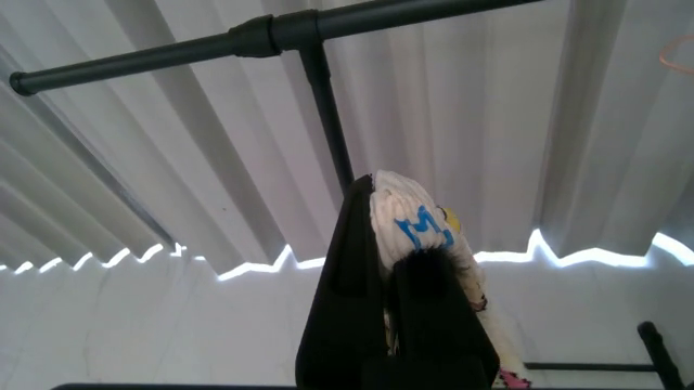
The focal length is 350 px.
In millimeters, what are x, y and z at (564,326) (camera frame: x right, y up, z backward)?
(702, -407, -1106)

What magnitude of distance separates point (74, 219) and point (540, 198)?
1845 millimetres

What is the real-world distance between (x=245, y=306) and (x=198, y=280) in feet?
0.913

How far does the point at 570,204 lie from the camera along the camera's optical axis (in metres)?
1.064

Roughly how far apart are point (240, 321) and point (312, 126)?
0.848 meters

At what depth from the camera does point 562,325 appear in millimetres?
1110

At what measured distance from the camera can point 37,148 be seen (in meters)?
1.229

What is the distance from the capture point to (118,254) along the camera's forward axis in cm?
171.0

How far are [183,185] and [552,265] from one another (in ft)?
4.353

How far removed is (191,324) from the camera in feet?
4.605

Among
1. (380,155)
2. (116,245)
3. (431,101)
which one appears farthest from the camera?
(116,245)

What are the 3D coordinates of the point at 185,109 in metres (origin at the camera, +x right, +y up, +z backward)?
(-0.438, 0.247, -0.974)

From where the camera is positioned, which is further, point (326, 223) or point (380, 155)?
point (326, 223)

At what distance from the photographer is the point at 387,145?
3.311 feet

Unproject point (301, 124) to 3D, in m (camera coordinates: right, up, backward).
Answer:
(-0.113, 0.204, -0.963)

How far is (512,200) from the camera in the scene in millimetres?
1101

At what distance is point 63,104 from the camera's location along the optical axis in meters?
1.026

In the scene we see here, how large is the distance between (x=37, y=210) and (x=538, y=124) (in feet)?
6.286

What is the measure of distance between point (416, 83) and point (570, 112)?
39.2 centimetres

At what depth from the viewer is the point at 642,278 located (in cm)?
114.0

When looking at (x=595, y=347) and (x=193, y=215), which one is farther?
(x=193, y=215)

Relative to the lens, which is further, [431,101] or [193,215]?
[193,215]

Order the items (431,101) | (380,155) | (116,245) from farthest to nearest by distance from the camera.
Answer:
(116,245) → (380,155) → (431,101)
